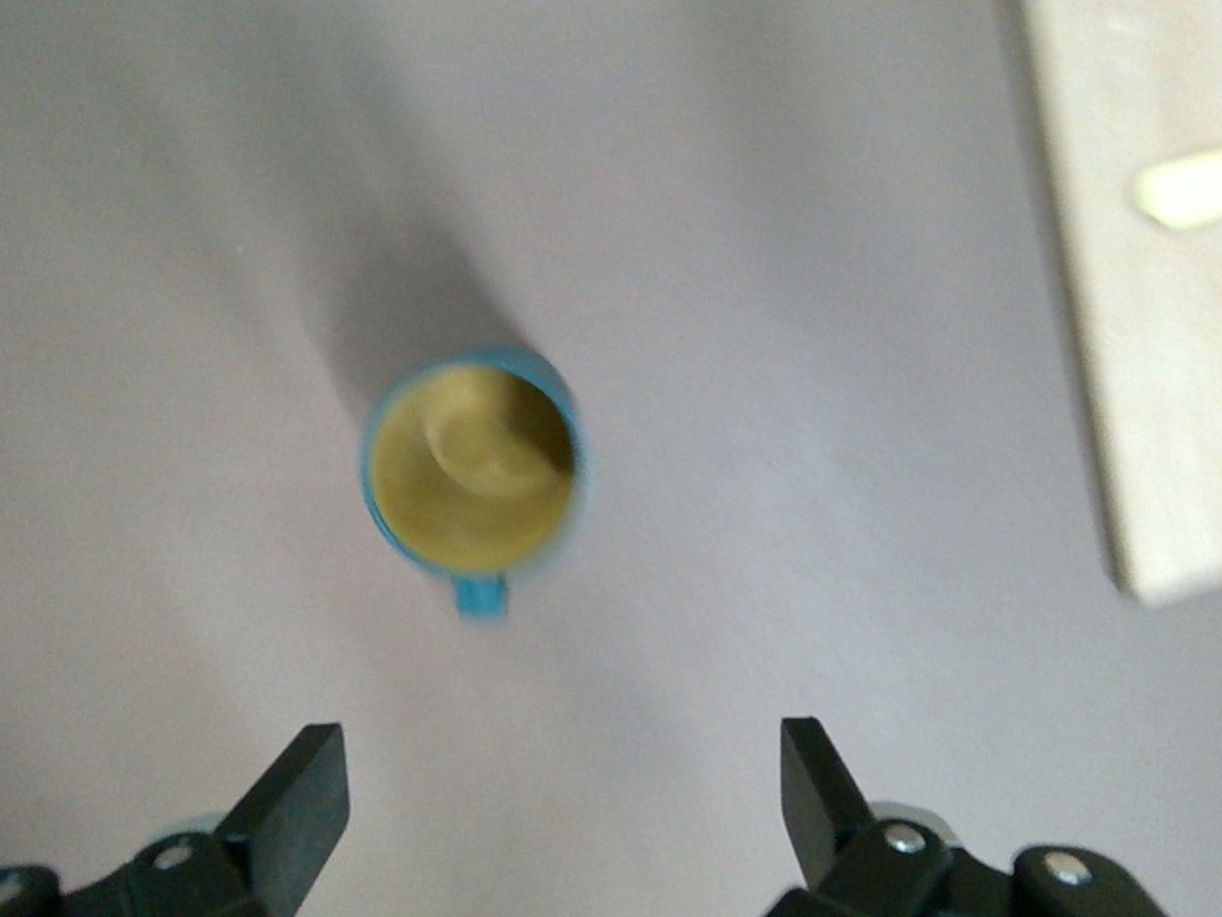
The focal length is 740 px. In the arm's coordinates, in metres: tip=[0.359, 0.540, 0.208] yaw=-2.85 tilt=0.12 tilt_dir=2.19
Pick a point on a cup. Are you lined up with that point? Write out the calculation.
Cup: at (472, 457)
Going straight down, the gripper lands at: (573, 488)
Error right in the picture ~ -0.048 m
Error up in the picture ~ 0.018 m
Picture right, in the arm's axes = (cos(yaw), sin(yaw)) = (cos(-2.85), sin(-2.85)) = (-0.958, -0.287)
Picture up, in the arm's axes = (-sin(yaw), cos(yaw)) = (0.287, -0.958)
Move = error right * picture right + error up * picture up = -0.048 * (-0.958, -0.287) + 0.018 * (0.287, -0.958) = (0.051, -0.003) m
New position = tip + move = (0.359, 0.540) + (0.051, -0.003) = (0.410, 0.537) m
Distance to move = sqrt(0.051**2 + (-0.003)**2) = 0.051 m
Lined up (within 0.02 m)? 0.051 >= 0.02, so no
